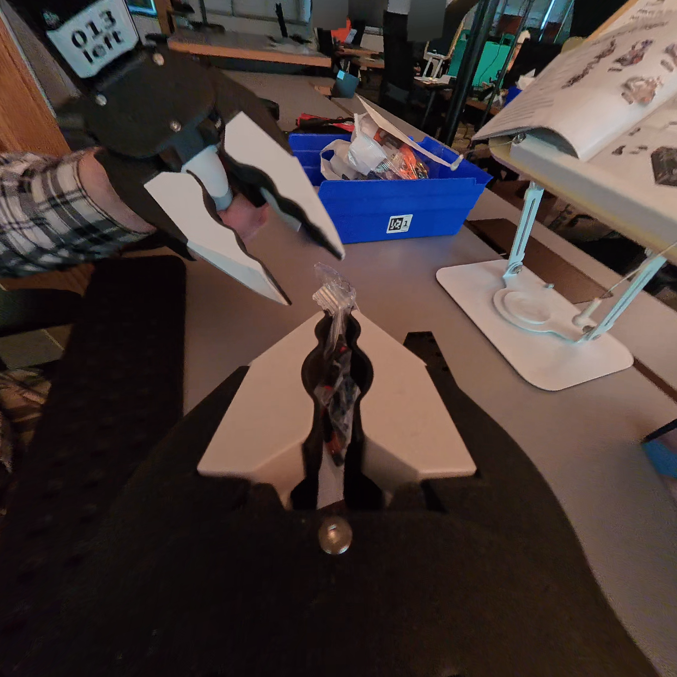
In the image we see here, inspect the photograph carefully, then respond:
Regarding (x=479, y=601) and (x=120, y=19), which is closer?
(x=479, y=601)

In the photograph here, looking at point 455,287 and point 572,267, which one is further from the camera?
point 572,267

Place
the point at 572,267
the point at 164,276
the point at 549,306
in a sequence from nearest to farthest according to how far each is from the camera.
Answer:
the point at 164,276 → the point at 549,306 → the point at 572,267

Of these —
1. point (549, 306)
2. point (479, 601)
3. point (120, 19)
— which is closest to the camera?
point (479, 601)

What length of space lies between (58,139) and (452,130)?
103.1 centimetres

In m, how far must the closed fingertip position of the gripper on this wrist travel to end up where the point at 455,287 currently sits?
0.32

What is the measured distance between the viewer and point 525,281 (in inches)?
17.10

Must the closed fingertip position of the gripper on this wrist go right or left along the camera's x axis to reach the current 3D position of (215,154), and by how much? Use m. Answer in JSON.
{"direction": "left", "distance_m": 0.080}

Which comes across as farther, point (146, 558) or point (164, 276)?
point (164, 276)

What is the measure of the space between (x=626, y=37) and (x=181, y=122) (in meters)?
0.40

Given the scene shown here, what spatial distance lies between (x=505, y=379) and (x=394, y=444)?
0.974ft

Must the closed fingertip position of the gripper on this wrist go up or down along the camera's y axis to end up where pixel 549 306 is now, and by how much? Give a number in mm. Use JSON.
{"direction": "up", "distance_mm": 30}

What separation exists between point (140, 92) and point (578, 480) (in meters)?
0.42

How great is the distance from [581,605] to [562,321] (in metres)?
0.43

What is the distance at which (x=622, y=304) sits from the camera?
29.0 centimetres

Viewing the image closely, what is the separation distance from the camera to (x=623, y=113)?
0.803ft

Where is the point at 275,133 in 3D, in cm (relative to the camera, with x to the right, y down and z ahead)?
(-3.7, -12.2, 16.8)

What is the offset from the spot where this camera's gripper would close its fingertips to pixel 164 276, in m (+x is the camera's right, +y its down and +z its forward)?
(-0.214, -0.062, 0.197)

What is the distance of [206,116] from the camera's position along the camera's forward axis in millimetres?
164

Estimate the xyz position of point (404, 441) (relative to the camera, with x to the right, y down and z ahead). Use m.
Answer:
(0.016, 0.026, 0.070)

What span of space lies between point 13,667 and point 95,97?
0.974 feet

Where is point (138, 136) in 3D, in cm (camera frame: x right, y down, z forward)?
(-11.1, -11.2, 15.7)

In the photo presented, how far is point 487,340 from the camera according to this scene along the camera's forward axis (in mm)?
351

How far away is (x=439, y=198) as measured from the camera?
1.467ft

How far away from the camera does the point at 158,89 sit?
16.0cm

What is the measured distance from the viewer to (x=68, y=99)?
3.40 meters

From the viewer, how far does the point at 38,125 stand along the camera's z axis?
480mm
